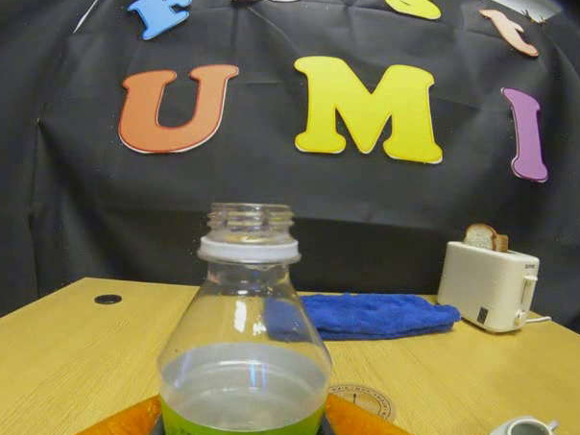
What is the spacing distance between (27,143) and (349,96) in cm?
78.0

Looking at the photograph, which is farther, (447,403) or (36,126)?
(36,126)

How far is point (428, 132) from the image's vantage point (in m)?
0.64

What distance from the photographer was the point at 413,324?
16.28 inches

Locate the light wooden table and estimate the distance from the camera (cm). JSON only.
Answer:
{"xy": [27, 371], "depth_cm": 18.9}

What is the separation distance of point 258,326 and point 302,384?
1.08 inches

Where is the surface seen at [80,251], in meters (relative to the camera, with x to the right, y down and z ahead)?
(-0.502, 0.073, 0.612)

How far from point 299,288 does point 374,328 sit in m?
0.26

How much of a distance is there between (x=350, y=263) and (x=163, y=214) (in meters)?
0.41

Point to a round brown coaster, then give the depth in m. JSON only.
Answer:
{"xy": [369, 398], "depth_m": 0.238}

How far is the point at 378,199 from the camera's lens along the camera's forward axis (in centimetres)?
62.6

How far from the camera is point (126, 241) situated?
61.5 cm

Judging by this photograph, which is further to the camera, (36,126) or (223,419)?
(36,126)

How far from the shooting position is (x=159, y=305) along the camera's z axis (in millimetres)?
468

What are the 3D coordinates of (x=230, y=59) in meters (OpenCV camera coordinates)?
(-0.121, -0.448, 0.654)

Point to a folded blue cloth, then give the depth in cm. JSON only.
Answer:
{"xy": [376, 316], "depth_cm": 43.1}

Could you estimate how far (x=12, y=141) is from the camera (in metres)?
0.50

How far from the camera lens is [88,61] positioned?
24.37 inches

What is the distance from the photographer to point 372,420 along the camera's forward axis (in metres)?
0.10

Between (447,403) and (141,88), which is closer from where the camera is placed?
(447,403)
